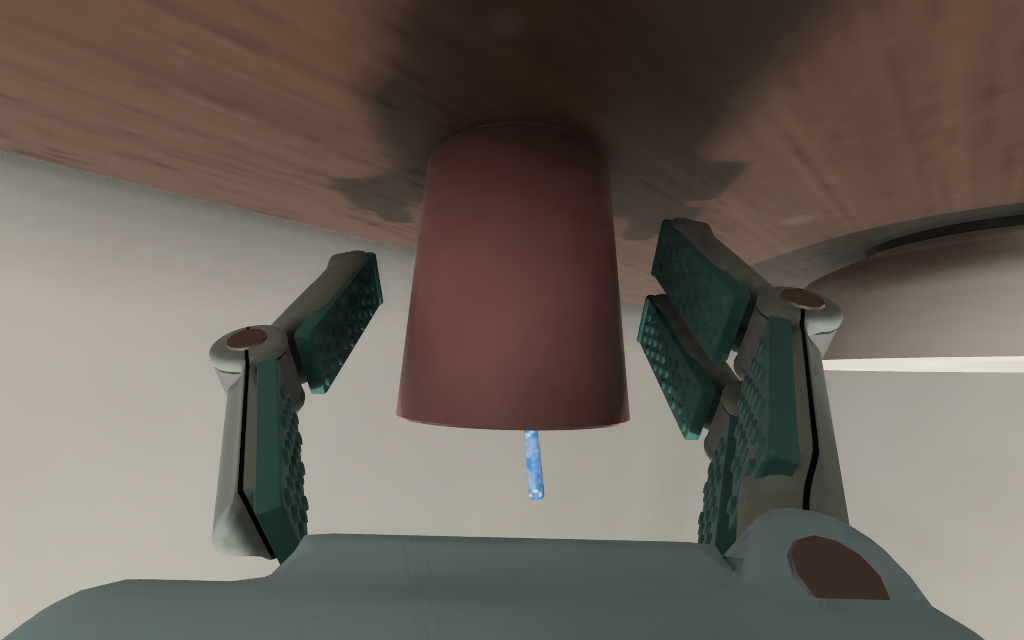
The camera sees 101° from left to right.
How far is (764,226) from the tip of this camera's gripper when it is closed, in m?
0.12

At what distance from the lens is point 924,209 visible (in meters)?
0.16

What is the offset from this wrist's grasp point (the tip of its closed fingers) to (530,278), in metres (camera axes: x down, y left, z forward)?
(-0.003, -0.004, -0.032)

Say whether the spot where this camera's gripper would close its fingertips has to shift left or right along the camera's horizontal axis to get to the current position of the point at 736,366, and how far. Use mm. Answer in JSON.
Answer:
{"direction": "right", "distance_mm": 49}

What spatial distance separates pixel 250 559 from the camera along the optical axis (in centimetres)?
17.5

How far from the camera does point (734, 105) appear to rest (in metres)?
0.10

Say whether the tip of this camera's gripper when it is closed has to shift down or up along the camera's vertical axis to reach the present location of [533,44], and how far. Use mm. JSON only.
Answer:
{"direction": "up", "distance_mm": 47}

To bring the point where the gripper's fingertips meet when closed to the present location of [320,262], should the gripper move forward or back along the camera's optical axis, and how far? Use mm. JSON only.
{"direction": "forward", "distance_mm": 74}

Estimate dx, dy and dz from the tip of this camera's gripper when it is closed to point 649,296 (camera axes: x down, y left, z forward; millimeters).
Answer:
(-1, -45, 11)

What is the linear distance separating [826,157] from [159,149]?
194mm

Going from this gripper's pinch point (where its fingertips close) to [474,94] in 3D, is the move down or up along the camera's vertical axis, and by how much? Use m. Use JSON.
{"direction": "up", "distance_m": 0.045}

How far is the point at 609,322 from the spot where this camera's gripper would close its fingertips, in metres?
0.03

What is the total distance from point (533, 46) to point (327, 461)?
0.624 ft

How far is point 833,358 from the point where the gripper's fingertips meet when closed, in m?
0.13

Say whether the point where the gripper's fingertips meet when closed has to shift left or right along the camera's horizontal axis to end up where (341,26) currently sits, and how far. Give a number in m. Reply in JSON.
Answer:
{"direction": "left", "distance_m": 0.032}

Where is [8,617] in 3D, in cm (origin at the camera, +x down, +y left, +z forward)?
(9.2, 15.6, 13.2)

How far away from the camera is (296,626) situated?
1.28 inches

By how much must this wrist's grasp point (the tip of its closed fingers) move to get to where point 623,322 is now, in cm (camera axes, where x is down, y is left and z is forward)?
(0.9, -9.9, 24.9)

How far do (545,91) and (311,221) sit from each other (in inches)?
5.05

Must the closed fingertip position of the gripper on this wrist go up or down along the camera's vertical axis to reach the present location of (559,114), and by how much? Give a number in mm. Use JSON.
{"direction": "up", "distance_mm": 44}
